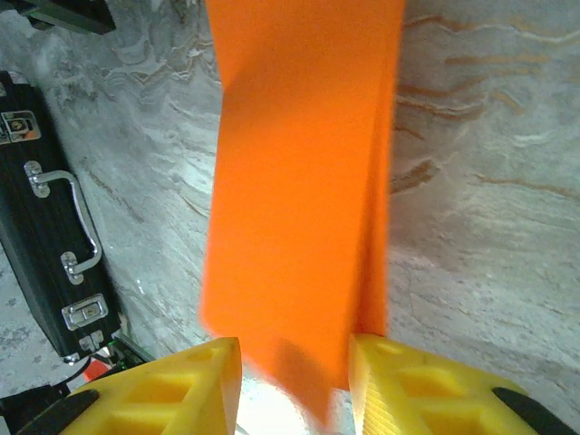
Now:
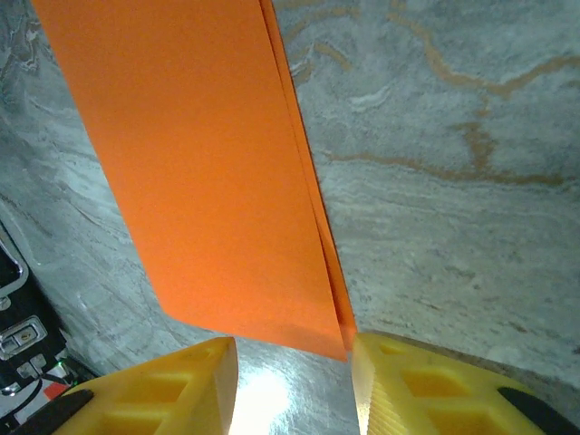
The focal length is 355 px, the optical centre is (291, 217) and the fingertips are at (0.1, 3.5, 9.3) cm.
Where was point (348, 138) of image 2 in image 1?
[503, 166]
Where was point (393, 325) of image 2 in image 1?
[510, 325]
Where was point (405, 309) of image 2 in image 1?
[526, 311]
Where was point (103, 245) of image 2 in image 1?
[203, 234]
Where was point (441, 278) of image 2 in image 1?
[570, 287]
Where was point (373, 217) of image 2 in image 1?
[513, 231]
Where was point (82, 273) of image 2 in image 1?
[166, 258]
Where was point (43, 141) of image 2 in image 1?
[170, 138]
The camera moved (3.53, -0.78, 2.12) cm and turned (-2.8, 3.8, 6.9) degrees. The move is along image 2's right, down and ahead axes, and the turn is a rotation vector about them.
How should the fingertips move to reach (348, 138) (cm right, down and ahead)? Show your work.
Same point in image 1: (503, 166)
Lens distortion: small
Without the rotation = (503, 166) rotated by (2.8, -3.8, -6.9) degrees = (466, 127)
Disparity in x = 466 − 348 = 118 px
Pixels from centre = 466 − 291 = 175 px
Depth = (focal length × move right − pixels from centre × move ahead) ÷ disparity = (355 × 3.53 − 175 × 2.12) ÷ 118 = (1253.15 − 371) ÷ 118 = 882.15 ÷ 118 = 7.5 cm
Right of the camera = (x − centre x) × depth ÷ focal length = (348 − 291) × 7.5 ÷ 355 = 1.2 cm
Down from the camera = (y − centre y) × depth ÷ focal length = (138 − 217) × 7.5 ÷ 355 = -1.7 cm
Offset = (right, down, depth) − fingertips = (1.2, -1.7, 7.5) − (0.1, 3.5, 9.3) = (1.1, -5.2, -1.8) cm
Between the fingers? no
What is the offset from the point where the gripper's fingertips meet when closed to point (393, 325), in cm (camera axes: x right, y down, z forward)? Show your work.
Same point in image 1: (510, 325)
Lens distortion: small
Without the rotation = (510, 325) rotated by (2.8, -3.8, -6.9) degrees = (486, 278)
Disparity in x = 486 − 393 = 93 px
Pixels from centre = 486 − 291 = 195 px
Depth = (focal length × move right − pixels from centre × move ahead) ÷ disparity = (355 × 3.53 − 195 × 2.12) ÷ 93 = (1253.15 − 413.4) ÷ 93 = 839.75 ÷ 93 = 9.0 cm
Right of the camera = (x − centre x) × depth ÷ focal length = (393 − 291) × 9.0 ÷ 355 = 2.6 cm
Down from the camera = (y − centre y) × depth ÷ focal length = (325 − 217) × 9.0 ÷ 355 = 2.7 cm
Offset = (right, down, depth) − fingertips = (2.6, 2.7, 9.0) − (0.1, 3.5, 9.3) = (2.5, -0.8, -0.3) cm
Between the fingers? maybe
